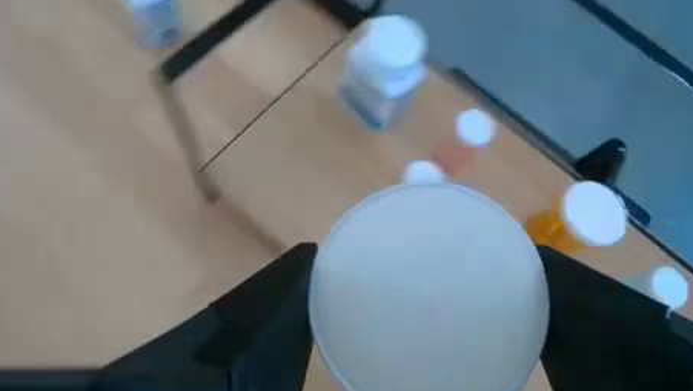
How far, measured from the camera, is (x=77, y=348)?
0.357 metres

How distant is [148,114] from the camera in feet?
1.367

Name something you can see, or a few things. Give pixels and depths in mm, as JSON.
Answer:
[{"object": "capped bottle", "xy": [429, 297], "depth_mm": 89}]

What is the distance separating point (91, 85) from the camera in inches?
16.48

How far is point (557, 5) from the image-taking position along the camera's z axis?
1582 mm

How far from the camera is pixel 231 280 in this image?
1.258 ft

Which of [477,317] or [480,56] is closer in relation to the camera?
[477,317]

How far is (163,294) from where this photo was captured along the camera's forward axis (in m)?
0.374

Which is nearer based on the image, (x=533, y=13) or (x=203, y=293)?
(x=203, y=293)

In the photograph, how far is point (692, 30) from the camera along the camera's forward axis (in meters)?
1.629

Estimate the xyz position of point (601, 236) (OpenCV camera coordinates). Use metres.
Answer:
(0.165, 0.026, 0.309)

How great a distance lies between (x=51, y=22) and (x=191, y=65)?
0.905 ft

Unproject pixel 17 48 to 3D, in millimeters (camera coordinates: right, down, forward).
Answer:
(-271, -122, 421)

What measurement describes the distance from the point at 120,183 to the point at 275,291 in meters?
0.357

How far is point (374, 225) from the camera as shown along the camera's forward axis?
0.095m

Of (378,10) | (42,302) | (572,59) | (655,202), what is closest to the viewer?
(42,302)

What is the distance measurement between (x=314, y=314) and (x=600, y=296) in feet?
0.159

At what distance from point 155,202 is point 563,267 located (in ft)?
1.180
